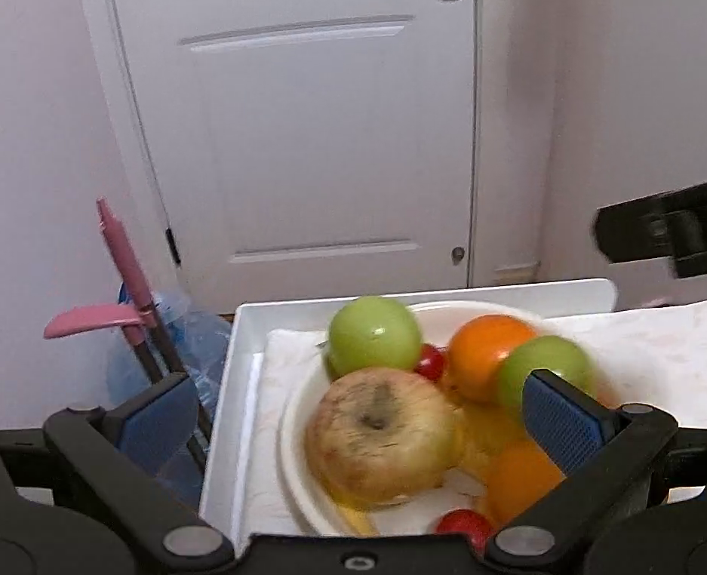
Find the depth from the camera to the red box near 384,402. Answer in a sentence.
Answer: I don't see the red box anywhere in the frame.
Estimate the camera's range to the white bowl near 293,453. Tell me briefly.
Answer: Roughly 11.3 inches from the viewpoint.
